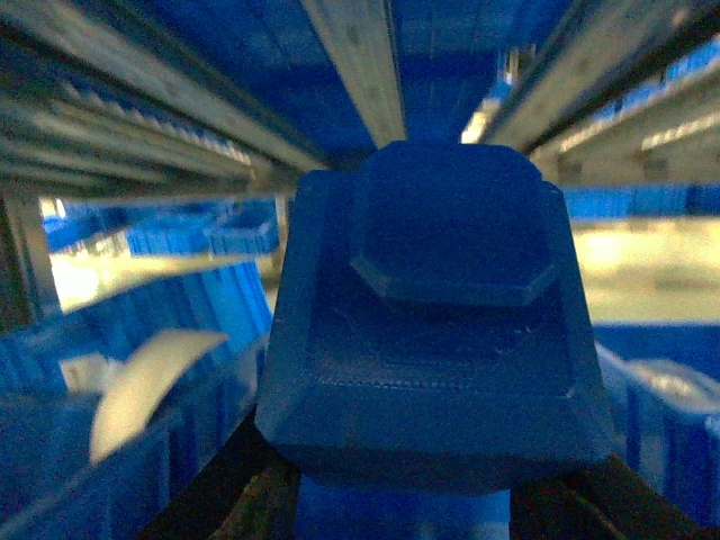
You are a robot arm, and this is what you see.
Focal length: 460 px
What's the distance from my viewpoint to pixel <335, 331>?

6.6 cm.

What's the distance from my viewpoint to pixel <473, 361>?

6.4 cm.

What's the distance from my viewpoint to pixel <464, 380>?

6.3 cm.

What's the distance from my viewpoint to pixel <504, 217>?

7.0 cm.

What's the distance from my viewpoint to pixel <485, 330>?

6.6 cm.

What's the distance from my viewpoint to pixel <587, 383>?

6.3 cm.

